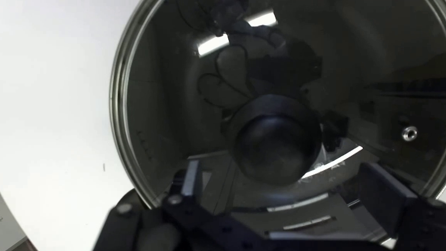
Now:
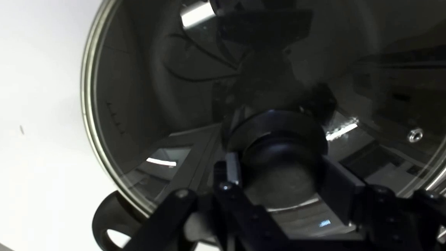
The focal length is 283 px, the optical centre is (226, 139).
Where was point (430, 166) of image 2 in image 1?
moved
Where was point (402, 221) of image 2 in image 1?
on the gripper
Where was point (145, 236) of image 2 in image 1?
on the gripper
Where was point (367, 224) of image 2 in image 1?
on the gripper
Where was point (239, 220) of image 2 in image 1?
on the gripper
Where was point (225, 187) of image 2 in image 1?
on the gripper
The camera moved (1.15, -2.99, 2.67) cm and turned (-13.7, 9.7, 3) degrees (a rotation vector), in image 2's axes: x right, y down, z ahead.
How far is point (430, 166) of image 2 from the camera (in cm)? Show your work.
Same point in image 1: it moved, so can't triangulate
Depth ≈ 21.4 cm
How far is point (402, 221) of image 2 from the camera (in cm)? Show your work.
Same point in image 1: it moves with the camera, so can't triangulate
Depth ≈ 9.7 cm
